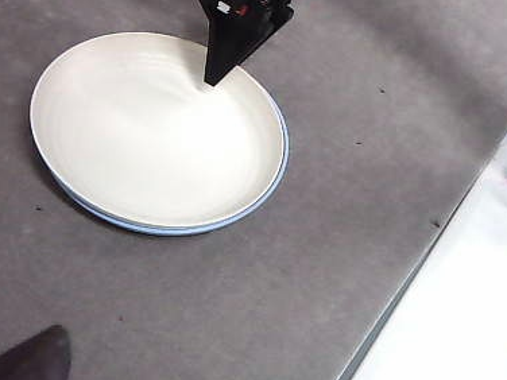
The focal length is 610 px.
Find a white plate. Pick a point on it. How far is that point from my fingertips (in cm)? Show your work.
Where the fingertips would meet: at (303, 339), depth ≈ 12.3 cm
White plate: at (161, 151), depth ≈ 52.1 cm
Forward = object depth - fingertip depth = 52.1 - 12.3 = 39.8 cm
Right of the fingertips ≈ -11.8 cm
Down from the fingertips ≈ -6.4 cm
Straight-line distance = √(forward² + right² + down²) = √(39.8² + (-11.8)² + (-6.4)²) = 42.0 cm
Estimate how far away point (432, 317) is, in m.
0.497
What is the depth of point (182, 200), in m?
0.498
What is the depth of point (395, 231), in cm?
54.0
